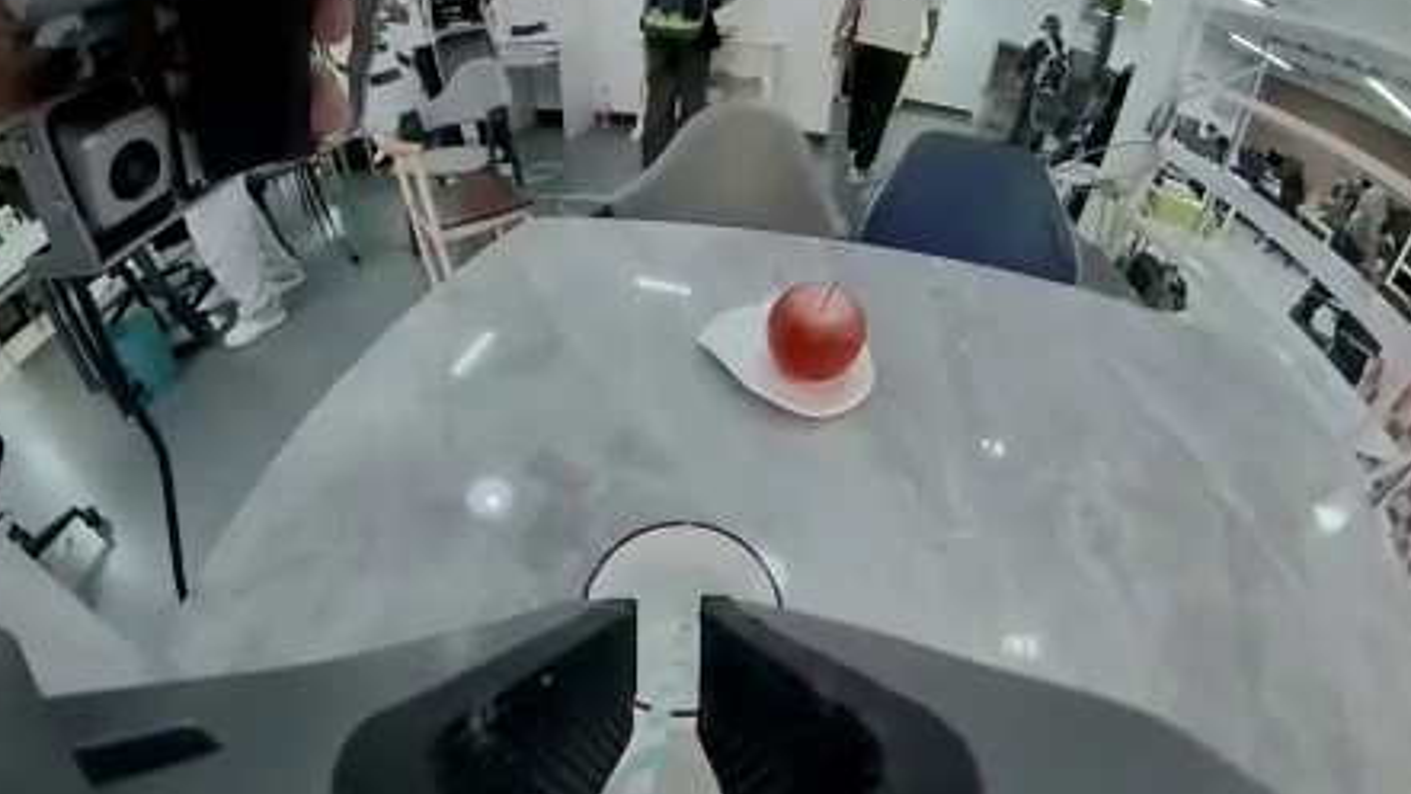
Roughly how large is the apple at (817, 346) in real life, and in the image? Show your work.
Actual size ≈ 7.6 cm
Edge pixels: (817, 286), (817, 382)
Size in the image = 382 - 286 = 96 px
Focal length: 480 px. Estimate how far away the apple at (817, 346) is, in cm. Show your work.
Depth = focal length · actual size / size in the image = 480 · 7.6 / 96 = 38.0 cm
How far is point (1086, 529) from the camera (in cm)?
28.3
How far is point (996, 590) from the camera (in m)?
0.26
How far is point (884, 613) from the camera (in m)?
0.25
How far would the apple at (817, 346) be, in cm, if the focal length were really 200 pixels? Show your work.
Depth = focal length · actual size / size in the image = 200 · 7.6 / 96 = 15.8 cm
